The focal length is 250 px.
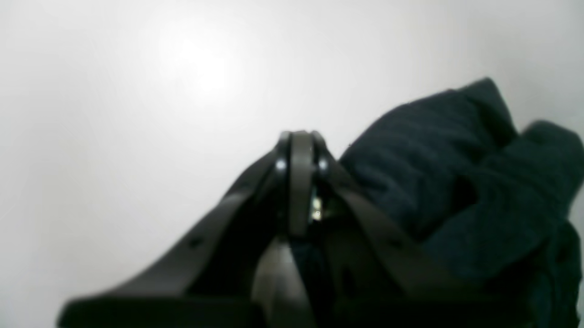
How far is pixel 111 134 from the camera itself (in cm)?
10.0

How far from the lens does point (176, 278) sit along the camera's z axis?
0.170 ft

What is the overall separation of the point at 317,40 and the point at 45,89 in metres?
0.11

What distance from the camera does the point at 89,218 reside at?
0.10 meters

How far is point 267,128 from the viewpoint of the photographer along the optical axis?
111 millimetres

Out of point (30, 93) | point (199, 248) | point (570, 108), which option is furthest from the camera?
point (570, 108)

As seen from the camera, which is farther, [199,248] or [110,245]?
[110,245]

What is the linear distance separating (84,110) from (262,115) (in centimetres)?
7.1

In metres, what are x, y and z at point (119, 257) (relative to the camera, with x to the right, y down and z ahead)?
(-0.074, 0.038, 0.102)

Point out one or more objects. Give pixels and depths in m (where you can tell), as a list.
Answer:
- white table [137, 113]: 0.102 m
- T-shirt [461, 182]

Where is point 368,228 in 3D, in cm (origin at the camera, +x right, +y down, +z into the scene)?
(1.9, 1.7, 6.6)

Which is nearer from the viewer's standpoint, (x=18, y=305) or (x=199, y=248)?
(x=199, y=248)

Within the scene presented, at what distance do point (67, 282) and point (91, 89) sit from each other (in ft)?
0.26

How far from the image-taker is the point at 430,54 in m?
0.12

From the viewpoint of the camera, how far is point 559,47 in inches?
5.43

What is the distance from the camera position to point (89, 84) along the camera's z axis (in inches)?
3.89

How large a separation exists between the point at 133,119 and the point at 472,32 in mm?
168

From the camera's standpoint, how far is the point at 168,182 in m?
0.10
